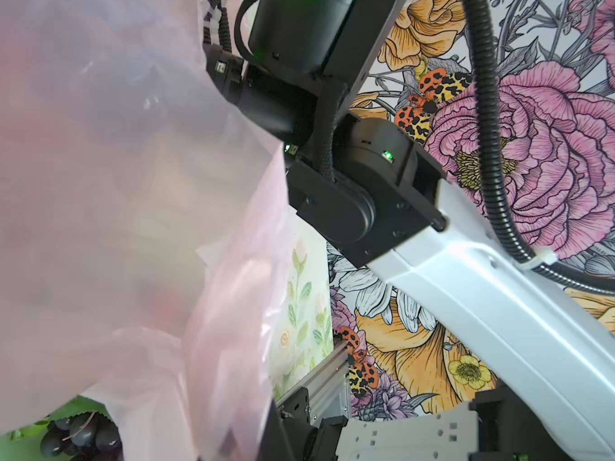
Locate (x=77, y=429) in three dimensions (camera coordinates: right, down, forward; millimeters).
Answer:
(-165, 135, 201)

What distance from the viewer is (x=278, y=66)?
149mm

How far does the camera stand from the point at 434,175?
216mm

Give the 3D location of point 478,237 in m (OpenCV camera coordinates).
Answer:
(0.096, 0.002, 0.202)

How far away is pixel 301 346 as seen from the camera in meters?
0.613

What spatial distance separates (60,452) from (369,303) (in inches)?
25.71

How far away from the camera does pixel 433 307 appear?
22.3 cm

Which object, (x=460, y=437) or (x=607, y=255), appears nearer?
(x=460, y=437)

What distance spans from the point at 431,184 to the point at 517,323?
3.50 inches

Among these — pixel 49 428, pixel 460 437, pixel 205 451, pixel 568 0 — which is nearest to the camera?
pixel 205 451

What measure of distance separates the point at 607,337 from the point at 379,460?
236 mm

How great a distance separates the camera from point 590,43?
0.585 metres

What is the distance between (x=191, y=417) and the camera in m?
0.073

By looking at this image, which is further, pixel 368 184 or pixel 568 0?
pixel 568 0

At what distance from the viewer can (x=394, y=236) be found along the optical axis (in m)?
0.192

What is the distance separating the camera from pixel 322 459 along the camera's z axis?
43.0 cm

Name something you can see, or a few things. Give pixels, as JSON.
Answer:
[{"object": "bag", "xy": [10, 180]}]

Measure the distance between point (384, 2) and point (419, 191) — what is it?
0.108 m
